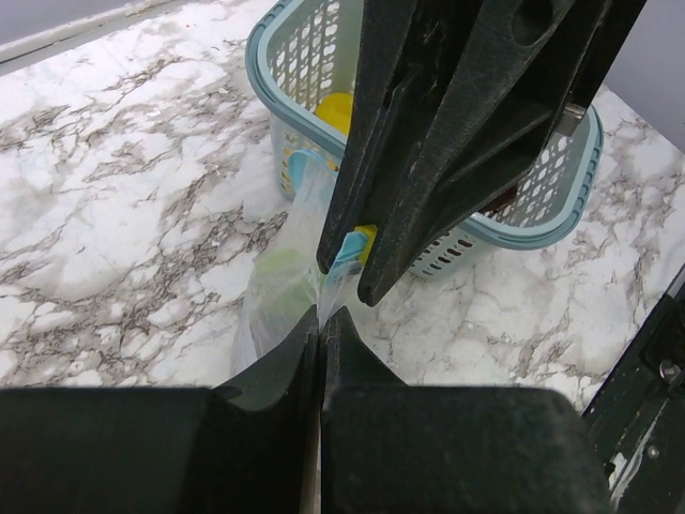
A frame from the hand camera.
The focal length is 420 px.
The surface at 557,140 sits 16 in from the camera.
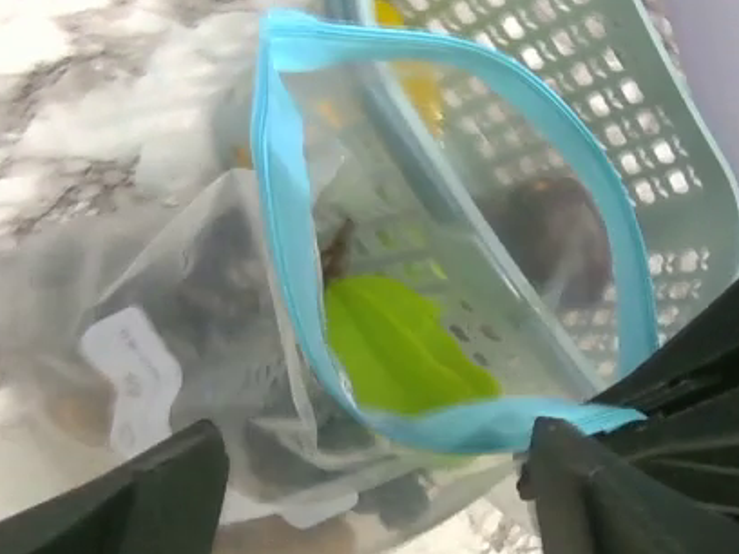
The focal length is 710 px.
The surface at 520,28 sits 17 in from the camera.
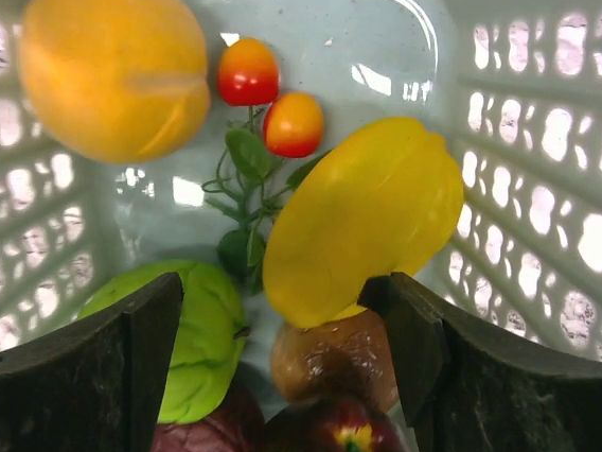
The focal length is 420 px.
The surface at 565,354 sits 3 in from the camera.
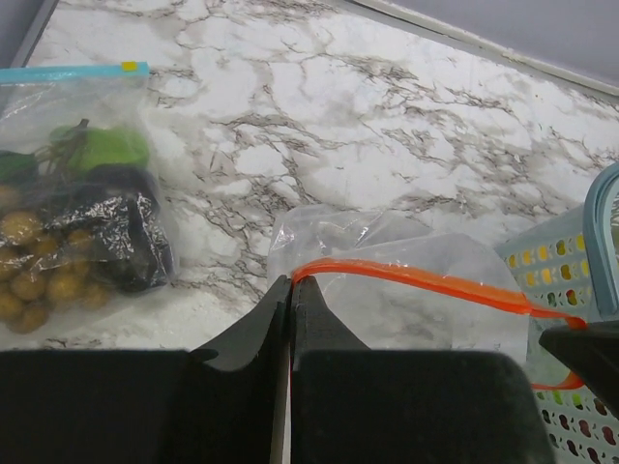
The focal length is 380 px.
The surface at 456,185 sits 19 in from the camera.
